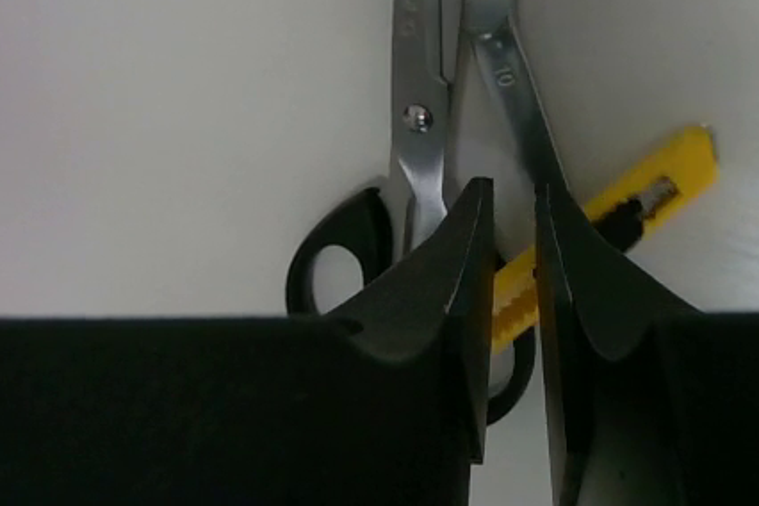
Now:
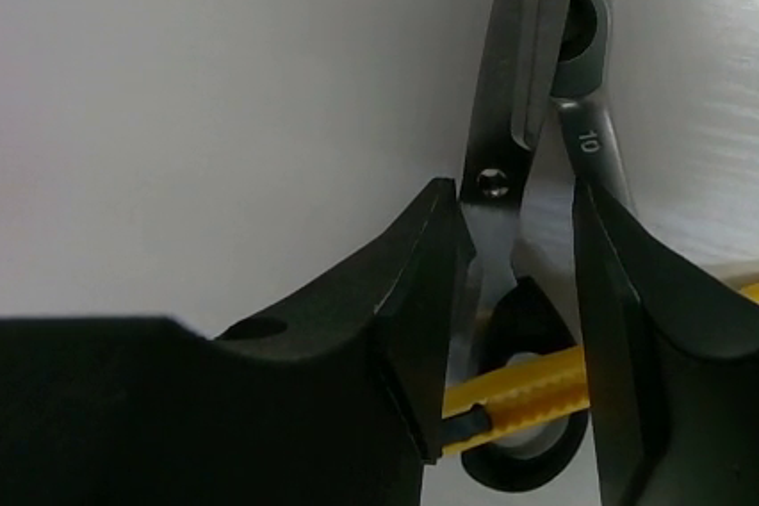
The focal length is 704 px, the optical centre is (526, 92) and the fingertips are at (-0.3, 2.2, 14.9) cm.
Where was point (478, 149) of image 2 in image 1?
[401, 91]
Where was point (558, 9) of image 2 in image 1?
out of view
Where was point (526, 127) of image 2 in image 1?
[441, 64]
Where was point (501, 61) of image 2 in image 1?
[411, 8]
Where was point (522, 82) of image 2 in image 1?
[432, 25]
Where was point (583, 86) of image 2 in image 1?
[491, 23]
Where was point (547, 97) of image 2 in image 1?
[458, 33]
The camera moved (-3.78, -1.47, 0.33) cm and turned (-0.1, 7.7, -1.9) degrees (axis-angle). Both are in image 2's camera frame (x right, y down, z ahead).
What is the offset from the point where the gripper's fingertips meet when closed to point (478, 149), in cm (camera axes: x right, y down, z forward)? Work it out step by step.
In image 1: (401, 91)
Lens distortion: small
Without the rotation = (401, 91) rotated by (0.1, -7.7, 1.9) degrees = (301, 84)
Disparity in x = 301 - 478 = -177 px
Pixels from centre = 301 - 526 = -225 px
Depth = (focal length * move right - pixels from centre * move ahead) / disparity = (704 * (-3.78) - (-225) * 0.33) / (-177) = (-2661.12 - (-74.25)) / (-177) = -2586.87 / (-177) = 14.6 cm
Right of the camera = (x - centre x) * depth / focal length = (478 - 526) * 14.6 / 704 = -1.0 cm
Down from the camera = (y - centre y) * depth / focal length = (149 - 92) * 14.6 / 704 = 1.2 cm
From the fingertips = (right, down, depth) - fingertips = (-1.0, 1.2, 14.6) - (-0.3, 2.2, 14.9) = (-0.7, -1.0, -0.3) cm
Between the fingers? maybe
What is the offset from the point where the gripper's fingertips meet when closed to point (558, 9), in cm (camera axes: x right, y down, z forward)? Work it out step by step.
In image 1: out of view, so can't triangulate
Depth by eye: about 13.5 cm
Right of the camera = (x - centre x) * depth / focal length = (558 - 526) * 13.5 / 704 = 0.6 cm
Down from the camera = (y - centre y) * depth / focal length = (9 - 92) * 13.5 / 704 = -1.6 cm
From the fingertips = (right, down, depth) - fingertips = (0.6, -1.6, 13.5) - (-0.3, 2.2, 14.9) = (0.9, -3.8, -1.4) cm
Between the fingers? no
